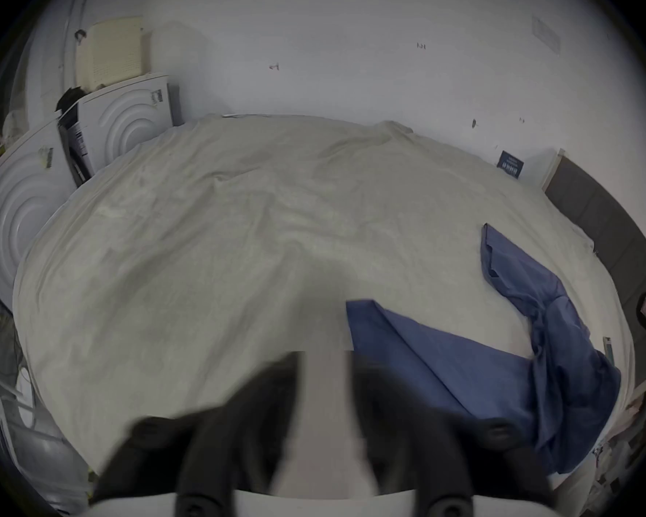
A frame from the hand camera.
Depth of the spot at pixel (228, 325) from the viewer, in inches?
6.3
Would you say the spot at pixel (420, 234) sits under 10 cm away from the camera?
No
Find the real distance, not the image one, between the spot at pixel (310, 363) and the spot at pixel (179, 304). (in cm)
13.2
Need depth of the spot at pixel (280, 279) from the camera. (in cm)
19.5
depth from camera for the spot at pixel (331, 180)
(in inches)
13.0
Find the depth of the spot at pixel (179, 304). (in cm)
16.3
